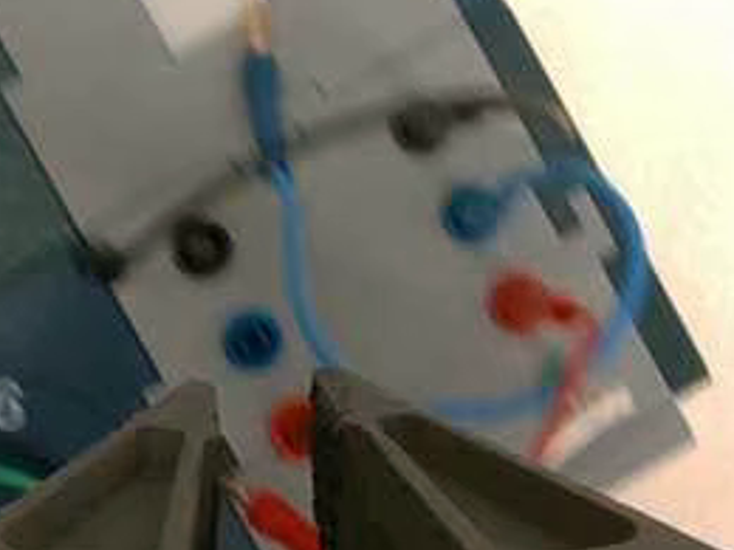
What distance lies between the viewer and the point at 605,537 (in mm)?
96

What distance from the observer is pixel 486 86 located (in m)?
0.274

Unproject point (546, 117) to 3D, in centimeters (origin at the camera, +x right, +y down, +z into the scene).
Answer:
(3.9, -3.6, 27.7)

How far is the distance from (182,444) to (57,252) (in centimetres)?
15.4

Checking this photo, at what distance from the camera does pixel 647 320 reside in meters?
0.283

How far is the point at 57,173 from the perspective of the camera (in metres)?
0.256

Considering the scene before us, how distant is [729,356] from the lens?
381mm

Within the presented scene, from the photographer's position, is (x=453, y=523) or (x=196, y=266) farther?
(x=196, y=266)

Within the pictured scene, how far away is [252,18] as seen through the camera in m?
0.262

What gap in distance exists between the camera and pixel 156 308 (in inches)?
10.28

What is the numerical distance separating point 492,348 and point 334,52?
2.95 inches

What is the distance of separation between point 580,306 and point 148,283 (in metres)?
0.096

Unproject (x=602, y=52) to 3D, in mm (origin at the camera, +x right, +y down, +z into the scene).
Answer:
(69, -67, 370)

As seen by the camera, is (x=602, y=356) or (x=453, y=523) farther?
(x=602, y=356)

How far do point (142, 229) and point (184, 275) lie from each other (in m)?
0.014

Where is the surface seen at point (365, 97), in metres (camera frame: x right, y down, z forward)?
(-0.001, -0.040, 0.269)

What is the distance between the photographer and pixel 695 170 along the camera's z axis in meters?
0.377

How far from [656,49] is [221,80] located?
164mm

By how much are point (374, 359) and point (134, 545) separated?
0.182 meters

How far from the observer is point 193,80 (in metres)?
0.262
